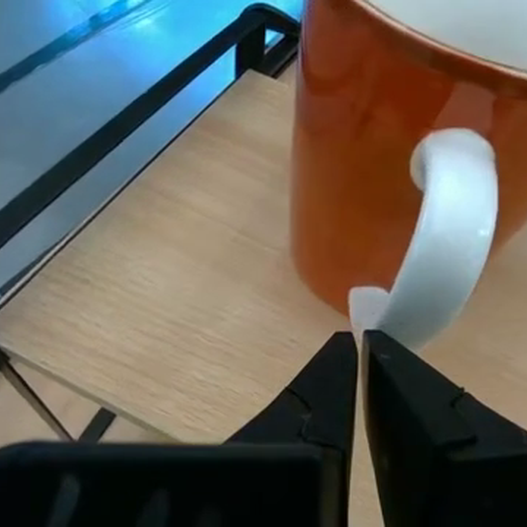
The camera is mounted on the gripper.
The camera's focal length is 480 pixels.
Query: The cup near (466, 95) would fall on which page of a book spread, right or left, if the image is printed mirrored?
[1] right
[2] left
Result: 2
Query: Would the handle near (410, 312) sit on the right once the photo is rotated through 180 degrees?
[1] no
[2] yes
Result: 1
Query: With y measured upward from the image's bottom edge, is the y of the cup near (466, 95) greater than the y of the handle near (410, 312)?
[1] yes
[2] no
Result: 1
